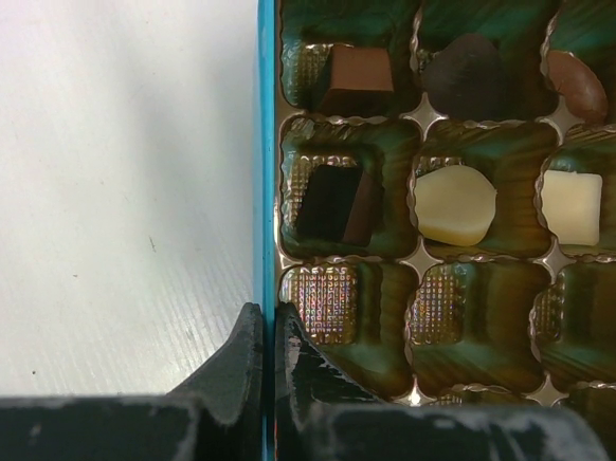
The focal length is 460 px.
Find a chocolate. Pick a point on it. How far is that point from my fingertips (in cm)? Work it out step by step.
Where the fingertips would meet: at (272, 312), depth: about 14.9 cm
Chocolate: at (338, 217), depth: about 18.7 cm
Forward = object depth - fingertip depth = 18.7 - 14.9 = 3.8 cm
Right of the fingertips: about 2.6 cm
Down from the fingertips: about -3.4 cm
Total distance = sqrt(forward^2 + right^2 + down^2) = sqrt(3.8^2 + 2.6^2 + (-3.4)^2) = 5.7 cm
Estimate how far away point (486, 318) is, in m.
0.200
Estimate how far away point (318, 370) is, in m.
0.090
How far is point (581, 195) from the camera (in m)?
0.194
